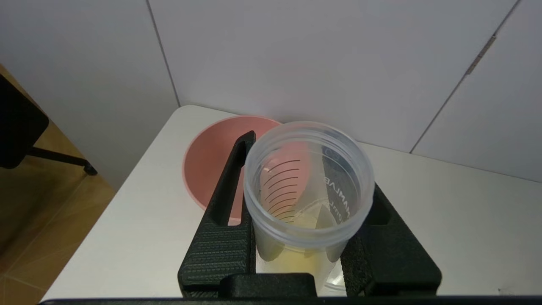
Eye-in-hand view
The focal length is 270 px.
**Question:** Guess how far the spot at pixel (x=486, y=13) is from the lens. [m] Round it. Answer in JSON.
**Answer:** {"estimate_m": 0.26}

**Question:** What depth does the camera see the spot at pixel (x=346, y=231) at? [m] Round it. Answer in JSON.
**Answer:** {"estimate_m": 0.07}

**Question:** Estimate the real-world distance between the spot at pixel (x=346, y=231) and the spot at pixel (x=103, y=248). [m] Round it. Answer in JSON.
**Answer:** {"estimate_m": 0.36}

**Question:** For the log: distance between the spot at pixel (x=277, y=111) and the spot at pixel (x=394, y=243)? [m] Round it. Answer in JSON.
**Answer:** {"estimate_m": 0.38}

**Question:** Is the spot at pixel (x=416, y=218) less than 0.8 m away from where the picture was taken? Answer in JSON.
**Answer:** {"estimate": true}

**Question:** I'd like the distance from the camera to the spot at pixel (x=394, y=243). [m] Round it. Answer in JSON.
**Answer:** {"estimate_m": 0.07}

